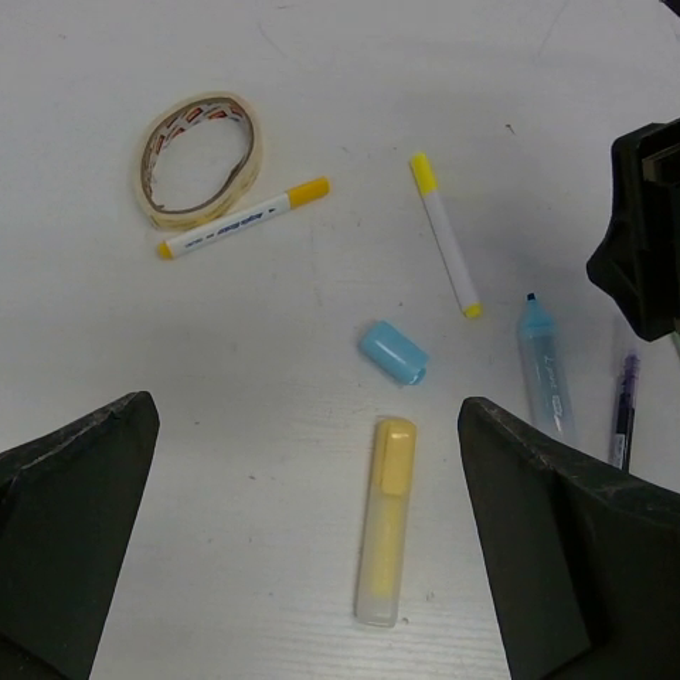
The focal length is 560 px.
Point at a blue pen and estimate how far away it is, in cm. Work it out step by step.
Position in the image: (544, 376)
Edges: (525, 374), (563, 368)
Size in pixels = √((563 − 525)² + (374 − 368)²) = 38 px
Real size ≈ 2.4 cm
Distance from the camera = focal length × real size / size in pixels = 560 × 2.4 / 38 = 35.4 cm
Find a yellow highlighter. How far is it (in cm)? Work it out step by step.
Position in the image: (397, 435)
Edges: (374, 625), (397, 418)
Size in pixels = √((397 − 374)² + (625 − 418)²) = 208 px
Real size ≈ 11.8 cm
Distance from the camera = focal length × real size / size in pixels = 560 × 11.8 / 208 = 31.8 cm
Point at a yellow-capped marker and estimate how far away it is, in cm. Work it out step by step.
Position in the image: (315, 190)
Edges: (157, 254), (328, 184)
Size in pixels = √((328 − 157)² + (254 − 184)²) = 185 px
Real size ≈ 12.3 cm
Distance from the camera = focal length × real size / size in pixels = 560 × 12.3 / 185 = 37.2 cm
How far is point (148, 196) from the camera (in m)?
0.362
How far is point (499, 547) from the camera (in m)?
0.115
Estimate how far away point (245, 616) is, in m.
0.317
